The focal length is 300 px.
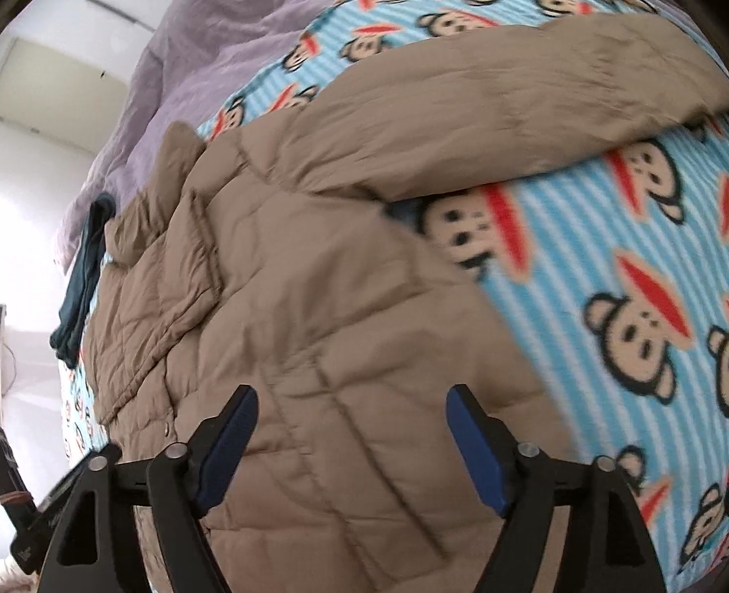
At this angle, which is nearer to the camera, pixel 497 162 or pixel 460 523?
pixel 460 523

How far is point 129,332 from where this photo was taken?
0.260 metres

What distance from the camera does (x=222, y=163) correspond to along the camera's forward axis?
235 mm

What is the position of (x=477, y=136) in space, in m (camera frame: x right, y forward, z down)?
(0.064, 0.142, -0.089)

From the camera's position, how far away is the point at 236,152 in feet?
0.759

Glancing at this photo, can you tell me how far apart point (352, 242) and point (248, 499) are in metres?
0.166

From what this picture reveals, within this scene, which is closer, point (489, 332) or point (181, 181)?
point (489, 332)

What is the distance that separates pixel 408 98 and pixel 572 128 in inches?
3.92

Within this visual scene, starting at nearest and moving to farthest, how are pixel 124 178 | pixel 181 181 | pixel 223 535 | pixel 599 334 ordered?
pixel 599 334 < pixel 223 535 < pixel 181 181 < pixel 124 178

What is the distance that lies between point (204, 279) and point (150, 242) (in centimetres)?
15.3

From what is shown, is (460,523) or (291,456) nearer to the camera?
(460,523)

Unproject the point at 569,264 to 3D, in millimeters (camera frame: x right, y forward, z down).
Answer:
(113, 137, -19)

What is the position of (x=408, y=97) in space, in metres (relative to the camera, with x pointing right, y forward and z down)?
(0.027, 0.151, -0.120)

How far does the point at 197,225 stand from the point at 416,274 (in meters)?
0.211

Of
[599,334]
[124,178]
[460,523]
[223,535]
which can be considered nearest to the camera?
[460,523]

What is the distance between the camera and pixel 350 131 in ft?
0.558

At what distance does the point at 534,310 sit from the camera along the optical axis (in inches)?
5.58

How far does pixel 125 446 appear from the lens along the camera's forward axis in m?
0.253

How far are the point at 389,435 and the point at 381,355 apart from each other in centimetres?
3.7

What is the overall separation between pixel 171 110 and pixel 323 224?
61.2 cm

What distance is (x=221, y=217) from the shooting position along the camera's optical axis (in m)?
0.228

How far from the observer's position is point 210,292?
21.2 cm

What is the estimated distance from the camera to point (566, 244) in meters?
0.139
